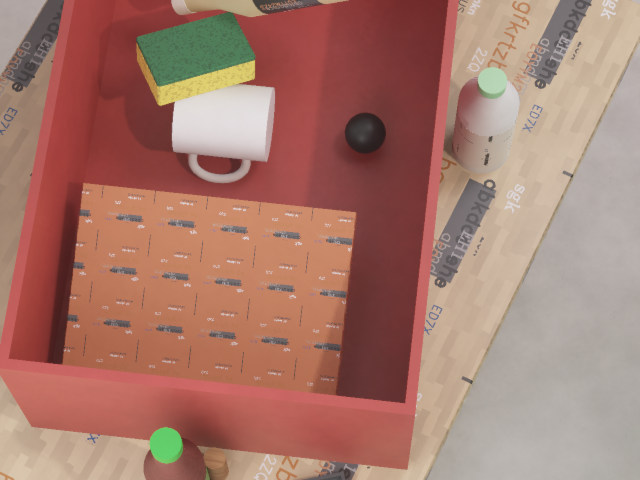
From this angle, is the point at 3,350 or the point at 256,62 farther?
the point at 256,62

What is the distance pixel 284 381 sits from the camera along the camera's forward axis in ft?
6.364

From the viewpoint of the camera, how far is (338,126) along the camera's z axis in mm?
2104

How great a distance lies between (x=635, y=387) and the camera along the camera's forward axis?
2.798 m

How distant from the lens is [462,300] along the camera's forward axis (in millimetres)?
2034

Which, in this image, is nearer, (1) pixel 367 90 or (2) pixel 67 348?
(2) pixel 67 348

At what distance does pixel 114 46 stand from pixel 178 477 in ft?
1.880

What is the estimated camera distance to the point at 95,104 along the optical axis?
82.78 inches

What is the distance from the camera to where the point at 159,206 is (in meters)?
1.955

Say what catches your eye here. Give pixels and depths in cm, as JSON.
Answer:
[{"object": "sponge", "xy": [195, 58], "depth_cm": 199.2}, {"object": "cylinder", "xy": [216, 464], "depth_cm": 191.4}]

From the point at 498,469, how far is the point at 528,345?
19.7 cm

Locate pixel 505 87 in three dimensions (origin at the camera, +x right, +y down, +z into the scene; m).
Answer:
(0.191, -0.157, 1.933)

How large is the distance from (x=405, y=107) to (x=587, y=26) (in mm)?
233

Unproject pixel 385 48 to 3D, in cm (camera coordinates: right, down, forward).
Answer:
(7.4, -21.8, 213.7)

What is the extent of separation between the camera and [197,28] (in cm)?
201.8

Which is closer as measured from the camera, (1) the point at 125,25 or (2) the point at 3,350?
(2) the point at 3,350

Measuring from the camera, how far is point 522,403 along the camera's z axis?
9.159 feet

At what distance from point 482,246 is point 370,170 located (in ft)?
0.495
